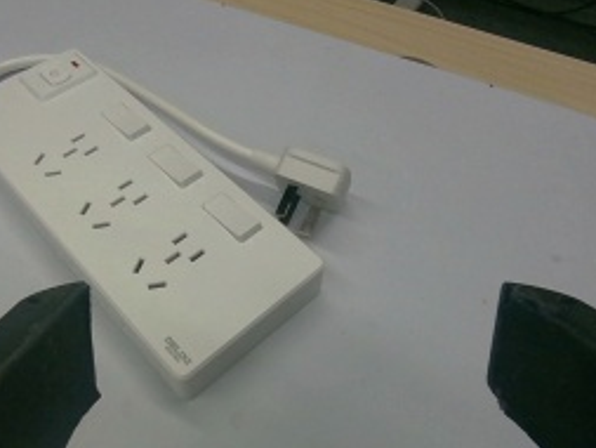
Input: To reach the power strip located at (201, 272) starting at the plug located at (312, 178), which would be the wrong way to move in the image, right or left?
Output: right
Input: Does the right side of the frame lie nearer to the power strip located at (201, 272) than the left side does?
Output: no
Input: If you read the image row by row starting at the bottom edge, which of the power strip located at (201, 272) or the plug located at (312, 178) comes up first?
Output: the power strip
